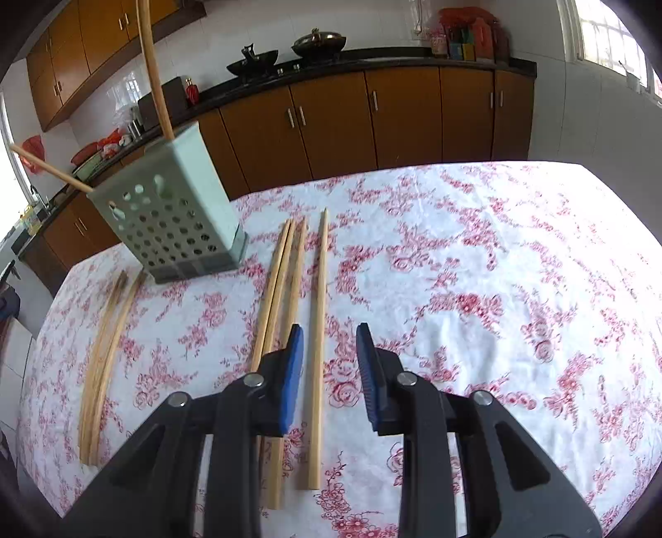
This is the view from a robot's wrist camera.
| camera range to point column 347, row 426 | 134 millimeters |
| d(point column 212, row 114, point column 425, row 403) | 1445 millimeters |
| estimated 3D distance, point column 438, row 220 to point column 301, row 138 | 1195 millimeters |
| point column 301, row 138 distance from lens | 1216 millimeters |
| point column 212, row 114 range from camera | 1043 millimeters |
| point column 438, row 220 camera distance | 247 millimeters |
